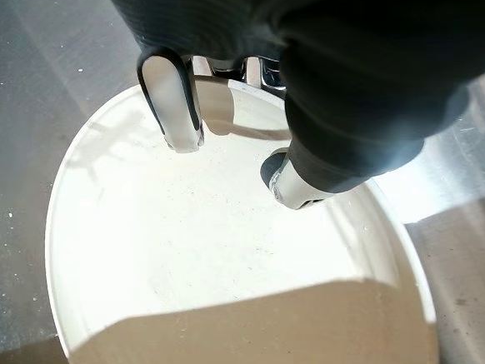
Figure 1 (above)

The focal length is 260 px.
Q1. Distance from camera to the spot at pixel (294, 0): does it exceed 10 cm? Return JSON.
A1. {"result": false}

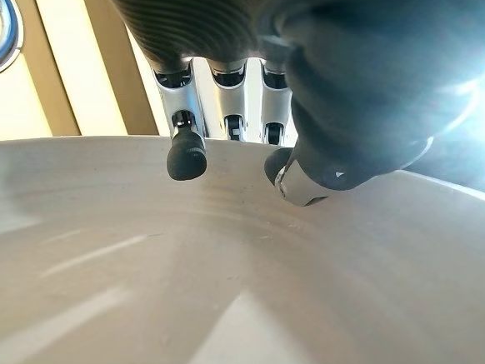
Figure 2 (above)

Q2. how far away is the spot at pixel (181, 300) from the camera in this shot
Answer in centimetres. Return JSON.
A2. {"result_cm": 13.6}

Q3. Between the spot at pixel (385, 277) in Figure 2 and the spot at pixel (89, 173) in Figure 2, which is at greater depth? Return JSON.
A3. {"result": "spot at pixel (89, 173) in Figure 2"}

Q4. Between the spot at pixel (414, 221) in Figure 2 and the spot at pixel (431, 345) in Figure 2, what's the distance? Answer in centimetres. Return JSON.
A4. {"result_cm": 5.3}

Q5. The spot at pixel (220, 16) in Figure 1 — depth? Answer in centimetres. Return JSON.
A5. {"result_cm": 7.6}

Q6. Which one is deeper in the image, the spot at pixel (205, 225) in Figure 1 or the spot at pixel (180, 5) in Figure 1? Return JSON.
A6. {"result": "spot at pixel (205, 225) in Figure 1"}

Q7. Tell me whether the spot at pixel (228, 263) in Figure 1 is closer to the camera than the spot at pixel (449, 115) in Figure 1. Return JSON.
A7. {"result": false}

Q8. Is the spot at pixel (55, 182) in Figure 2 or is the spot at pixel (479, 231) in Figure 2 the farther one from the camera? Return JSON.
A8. {"result": "spot at pixel (55, 182) in Figure 2"}

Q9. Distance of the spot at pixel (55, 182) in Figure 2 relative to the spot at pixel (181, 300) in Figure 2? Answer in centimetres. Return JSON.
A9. {"result_cm": 11.4}

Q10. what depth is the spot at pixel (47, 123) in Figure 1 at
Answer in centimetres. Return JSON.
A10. {"result_cm": 22.5}

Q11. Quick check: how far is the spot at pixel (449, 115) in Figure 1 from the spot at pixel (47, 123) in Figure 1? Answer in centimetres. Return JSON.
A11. {"result_cm": 27.0}

